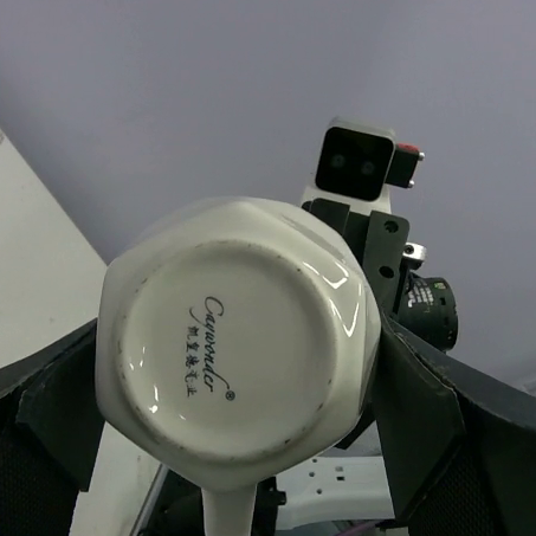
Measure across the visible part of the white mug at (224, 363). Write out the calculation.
True span ~ 6.8 cm
Opposite edges: (133, 442), (352, 255)
Span in the image = sqrt((352 - 133)**2 + (442 - 255)**2) = 288 px
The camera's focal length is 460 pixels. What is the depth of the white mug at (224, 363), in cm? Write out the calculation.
Distance from the camera = focal length * true span / span in the image = 460 * 6.8 / 288 = 10.9 cm
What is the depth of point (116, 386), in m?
0.10
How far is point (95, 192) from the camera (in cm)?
70.4
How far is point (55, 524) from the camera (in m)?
0.10
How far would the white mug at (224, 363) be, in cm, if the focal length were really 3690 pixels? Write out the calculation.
Distance from the camera = focal length * true span / span in the image = 3690 * 6.8 / 288 = 87.1 cm
